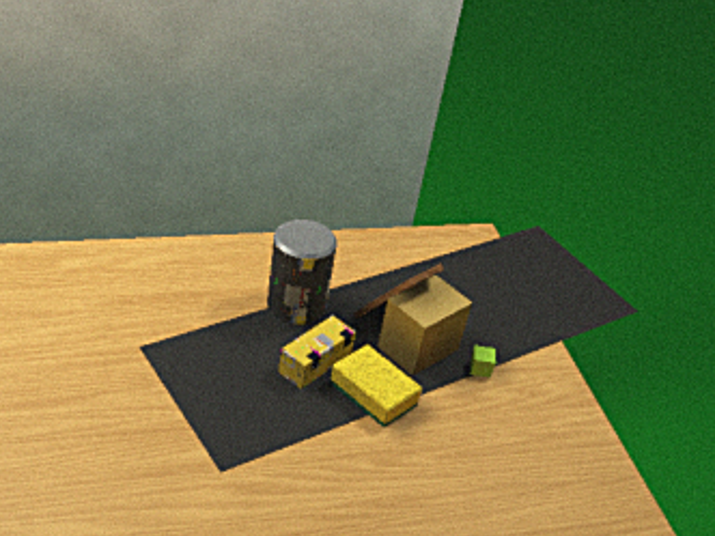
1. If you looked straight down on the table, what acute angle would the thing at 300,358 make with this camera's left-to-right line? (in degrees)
50
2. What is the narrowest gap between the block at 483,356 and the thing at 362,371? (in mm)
90
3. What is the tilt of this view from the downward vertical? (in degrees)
52
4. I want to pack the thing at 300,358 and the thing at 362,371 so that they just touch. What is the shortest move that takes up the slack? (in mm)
14
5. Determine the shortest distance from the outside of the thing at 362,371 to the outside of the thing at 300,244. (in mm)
83
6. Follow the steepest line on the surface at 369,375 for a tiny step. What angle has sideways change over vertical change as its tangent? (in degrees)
89
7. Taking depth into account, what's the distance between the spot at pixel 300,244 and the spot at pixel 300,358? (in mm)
135
